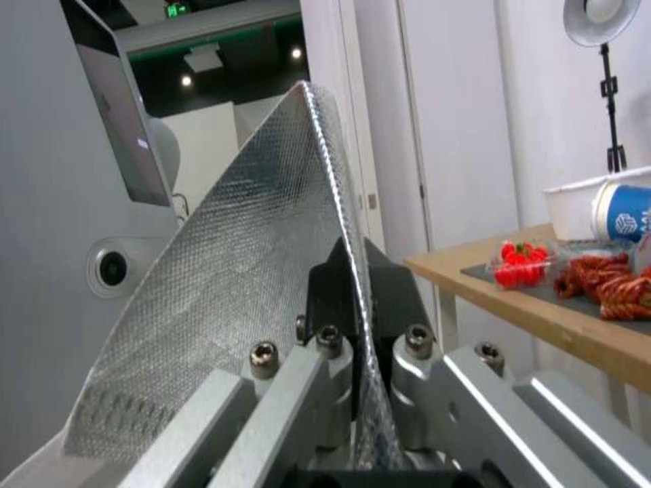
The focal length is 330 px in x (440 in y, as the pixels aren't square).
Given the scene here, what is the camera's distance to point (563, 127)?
111.0 cm

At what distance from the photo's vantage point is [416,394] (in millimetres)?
89

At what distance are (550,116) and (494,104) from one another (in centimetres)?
22.3

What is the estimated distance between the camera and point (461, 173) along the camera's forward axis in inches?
52.48

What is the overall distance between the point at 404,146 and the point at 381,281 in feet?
4.205

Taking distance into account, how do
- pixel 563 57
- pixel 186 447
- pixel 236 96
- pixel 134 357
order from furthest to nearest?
pixel 236 96, pixel 563 57, pixel 134 357, pixel 186 447

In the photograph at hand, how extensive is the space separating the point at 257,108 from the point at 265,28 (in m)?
1.287

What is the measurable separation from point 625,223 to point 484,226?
2.760 ft

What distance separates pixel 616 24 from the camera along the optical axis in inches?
25.34

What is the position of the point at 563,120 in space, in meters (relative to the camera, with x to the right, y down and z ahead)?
(0.797, -0.321, 1.105)

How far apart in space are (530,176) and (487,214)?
7.56 inches

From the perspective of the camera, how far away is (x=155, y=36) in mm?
3385

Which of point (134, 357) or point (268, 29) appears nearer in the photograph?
point (134, 357)

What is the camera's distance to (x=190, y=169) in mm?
3116

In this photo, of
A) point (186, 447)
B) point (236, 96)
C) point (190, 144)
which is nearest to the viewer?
point (186, 447)

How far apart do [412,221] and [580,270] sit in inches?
38.12

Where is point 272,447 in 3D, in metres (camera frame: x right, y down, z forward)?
(-0.011, 0.029, 0.062)

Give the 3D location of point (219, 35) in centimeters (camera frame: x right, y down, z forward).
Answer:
(-119.6, -173.0, 354.5)

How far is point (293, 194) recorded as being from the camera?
0.158 m

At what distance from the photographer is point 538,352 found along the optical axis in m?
1.417

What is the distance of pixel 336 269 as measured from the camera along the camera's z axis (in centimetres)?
11.8

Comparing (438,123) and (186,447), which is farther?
(438,123)

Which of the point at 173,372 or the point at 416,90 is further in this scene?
the point at 416,90
